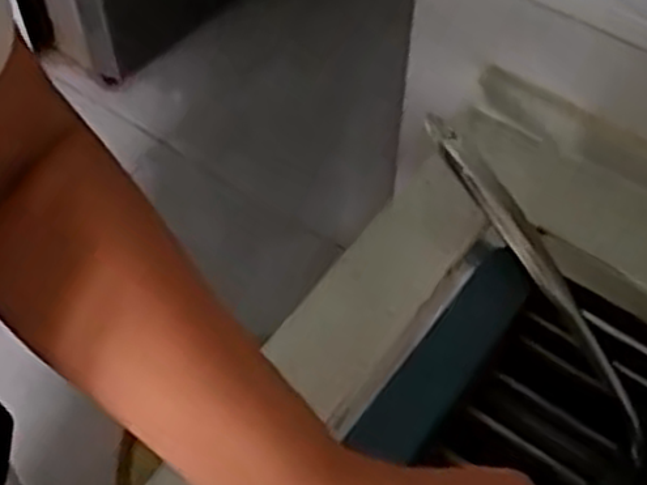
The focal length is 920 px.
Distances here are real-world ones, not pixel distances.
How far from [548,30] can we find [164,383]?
1.255ft

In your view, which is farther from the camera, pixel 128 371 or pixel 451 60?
pixel 451 60

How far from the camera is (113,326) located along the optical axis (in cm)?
36.6

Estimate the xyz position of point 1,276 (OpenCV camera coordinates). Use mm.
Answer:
(-132, 14, 388)

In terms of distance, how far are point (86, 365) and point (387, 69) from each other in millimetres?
1413

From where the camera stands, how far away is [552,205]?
0.698 metres

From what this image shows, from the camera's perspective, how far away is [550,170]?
0.680 m

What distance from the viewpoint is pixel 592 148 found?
2.127 feet

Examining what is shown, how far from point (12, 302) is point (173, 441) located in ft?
0.301

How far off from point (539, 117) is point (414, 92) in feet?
0.349

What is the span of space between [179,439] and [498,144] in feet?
1.352

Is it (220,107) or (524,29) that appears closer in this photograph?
(524,29)

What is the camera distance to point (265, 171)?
1606mm

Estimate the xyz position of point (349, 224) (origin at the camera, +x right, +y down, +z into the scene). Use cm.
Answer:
(4.5, -3.1, 155.7)

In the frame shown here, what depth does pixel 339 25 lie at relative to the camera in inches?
68.52

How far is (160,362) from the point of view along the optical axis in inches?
14.22

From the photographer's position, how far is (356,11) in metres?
1.752

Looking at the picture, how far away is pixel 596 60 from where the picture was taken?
601 mm

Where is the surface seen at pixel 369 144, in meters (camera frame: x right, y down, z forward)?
(0.083, -0.178, 1.666)

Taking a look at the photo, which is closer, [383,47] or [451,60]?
[451,60]

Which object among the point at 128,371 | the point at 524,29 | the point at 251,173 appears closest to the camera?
the point at 128,371

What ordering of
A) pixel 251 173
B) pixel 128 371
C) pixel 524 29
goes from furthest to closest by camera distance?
pixel 251 173 > pixel 524 29 > pixel 128 371
